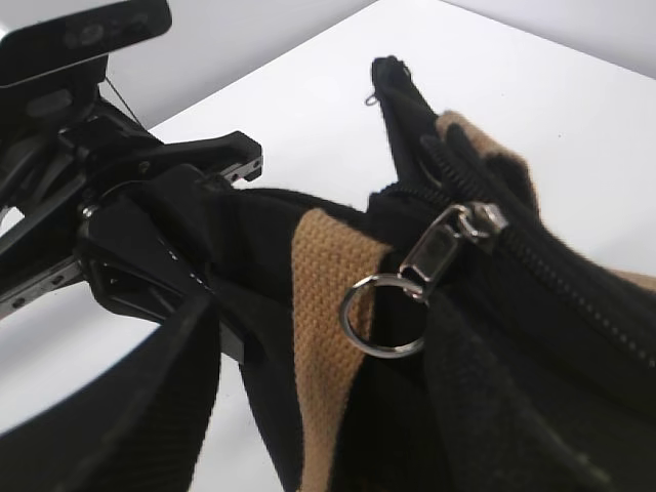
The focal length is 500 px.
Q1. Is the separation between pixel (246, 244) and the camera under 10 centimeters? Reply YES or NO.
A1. NO

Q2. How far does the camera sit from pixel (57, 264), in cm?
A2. That's 18.4 centimeters.

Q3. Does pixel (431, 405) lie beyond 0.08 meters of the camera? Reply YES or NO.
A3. YES

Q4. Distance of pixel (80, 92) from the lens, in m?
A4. Roughly 0.209 meters.

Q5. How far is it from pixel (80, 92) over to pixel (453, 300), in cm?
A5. 18.0 centimeters

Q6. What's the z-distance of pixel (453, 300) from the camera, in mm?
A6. Around 104 millimeters.

